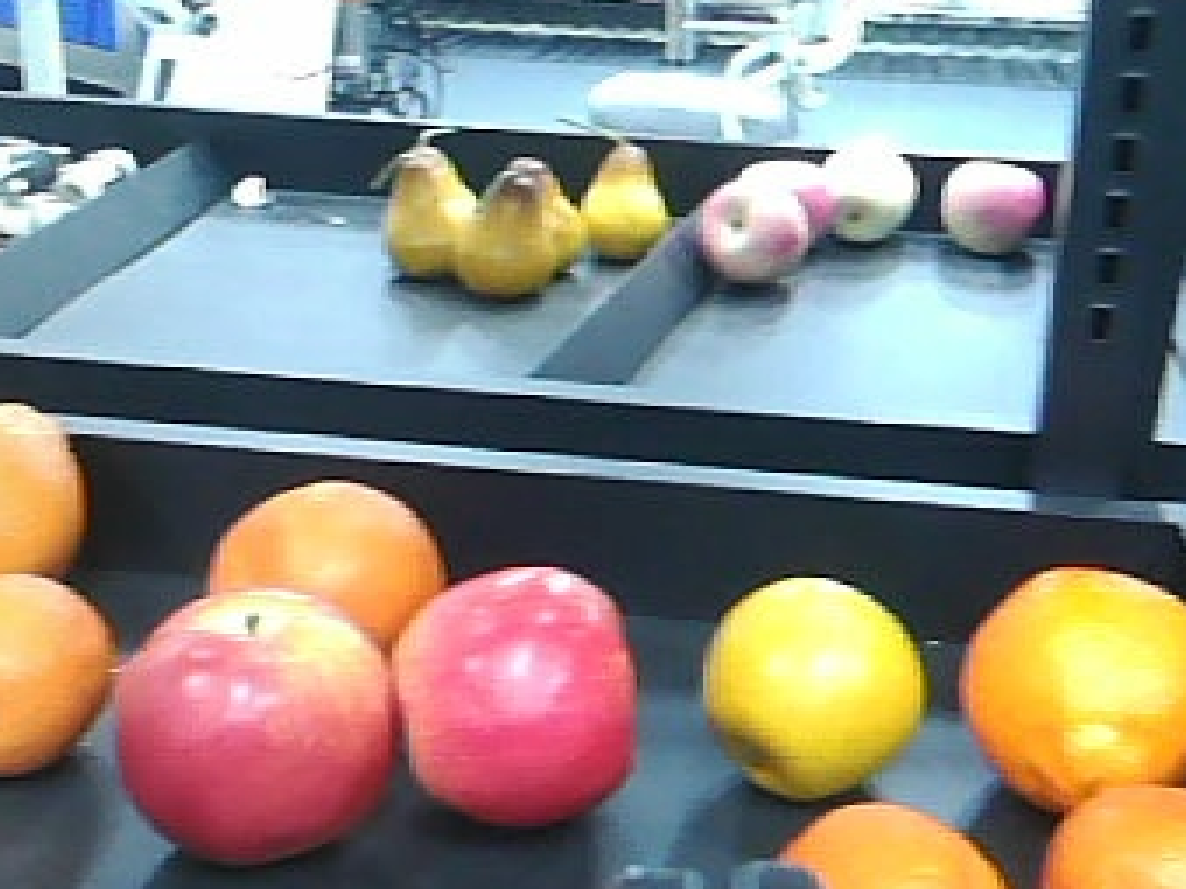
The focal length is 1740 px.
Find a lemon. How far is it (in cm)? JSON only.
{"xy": [809, 687], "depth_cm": 63.2}
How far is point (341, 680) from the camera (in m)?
0.590
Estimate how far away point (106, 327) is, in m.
1.184
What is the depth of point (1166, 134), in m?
0.737
